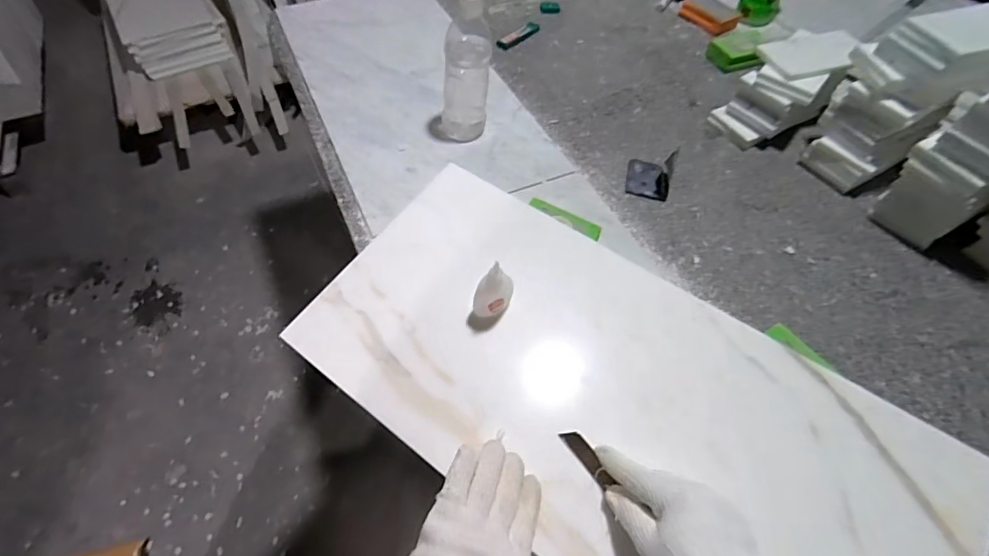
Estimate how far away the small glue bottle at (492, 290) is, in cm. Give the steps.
Endpoints: (508, 275), (476, 316)
True span ≈ 5.4 cm
Apparent span = √((508 - 476)² + (316 - 275)²) = 52 px
Focal length ≈ 500 px
Depth = focal length × true span / apparent span = 500 × 5.4 / 52 = 51.9 cm
